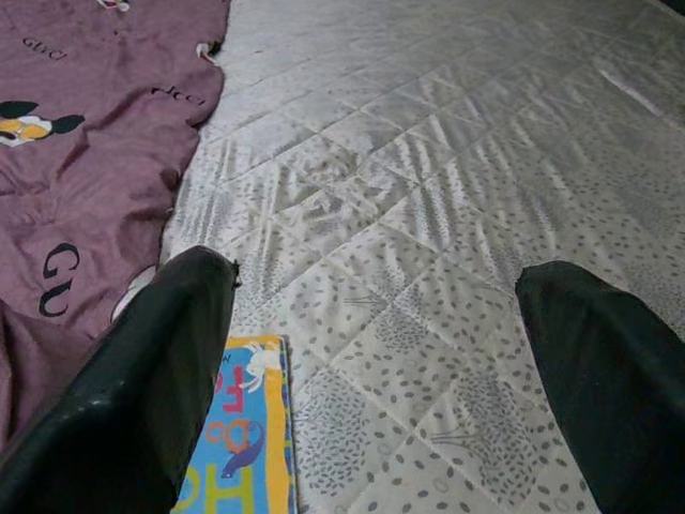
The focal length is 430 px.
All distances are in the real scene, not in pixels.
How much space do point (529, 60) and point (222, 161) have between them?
26.18 inches

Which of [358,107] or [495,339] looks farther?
[358,107]

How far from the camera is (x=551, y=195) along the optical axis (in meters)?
0.598

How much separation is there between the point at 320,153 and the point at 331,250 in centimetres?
19.1

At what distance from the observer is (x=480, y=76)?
827 mm

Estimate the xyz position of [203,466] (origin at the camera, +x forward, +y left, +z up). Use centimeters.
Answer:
(34.6, 11.2, -17.0)

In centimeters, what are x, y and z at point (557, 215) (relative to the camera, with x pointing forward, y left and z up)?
(57.2, -28.0, 4.9)

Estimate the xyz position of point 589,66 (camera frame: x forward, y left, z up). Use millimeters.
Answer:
(880, -496, 377)

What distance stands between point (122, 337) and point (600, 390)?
76 millimetres

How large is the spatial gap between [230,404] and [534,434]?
26.8cm

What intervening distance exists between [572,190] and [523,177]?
6.7 cm

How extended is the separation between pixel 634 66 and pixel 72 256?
3.448 feet

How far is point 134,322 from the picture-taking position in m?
0.066

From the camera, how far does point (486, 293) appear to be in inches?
18.87

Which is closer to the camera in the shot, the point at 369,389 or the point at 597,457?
the point at 597,457

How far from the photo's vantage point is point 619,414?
0.224 ft

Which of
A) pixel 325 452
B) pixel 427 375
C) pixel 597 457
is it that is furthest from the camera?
pixel 427 375

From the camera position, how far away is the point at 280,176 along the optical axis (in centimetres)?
60.4

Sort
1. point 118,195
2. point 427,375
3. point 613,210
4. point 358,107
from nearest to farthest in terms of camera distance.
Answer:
point 427,375
point 118,195
point 613,210
point 358,107

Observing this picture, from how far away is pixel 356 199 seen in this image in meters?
0.576

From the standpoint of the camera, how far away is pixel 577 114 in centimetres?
75.4

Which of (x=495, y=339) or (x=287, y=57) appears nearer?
(x=495, y=339)

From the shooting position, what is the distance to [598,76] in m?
0.853
